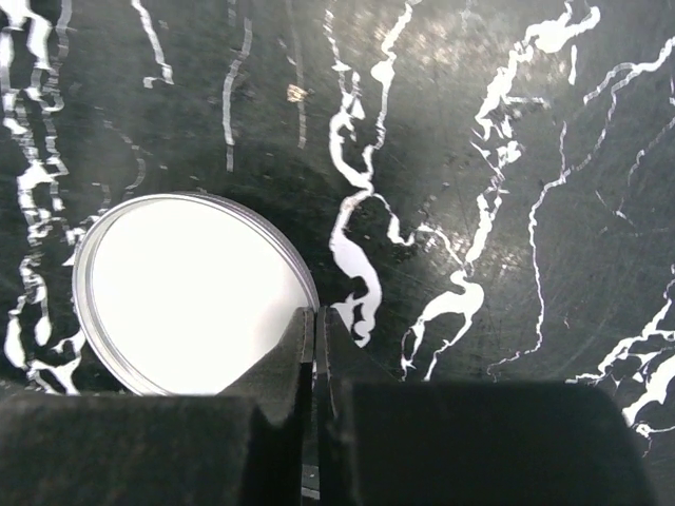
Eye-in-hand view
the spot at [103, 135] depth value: 17.9 centimetres.
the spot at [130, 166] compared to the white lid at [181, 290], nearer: The white lid at [181, 290].
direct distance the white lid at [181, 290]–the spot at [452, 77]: 11.8 centimetres.
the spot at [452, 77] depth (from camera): 16.1 centimetres.
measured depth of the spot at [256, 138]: 17.4 centimetres.
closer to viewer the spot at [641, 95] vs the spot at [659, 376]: The spot at [641, 95].
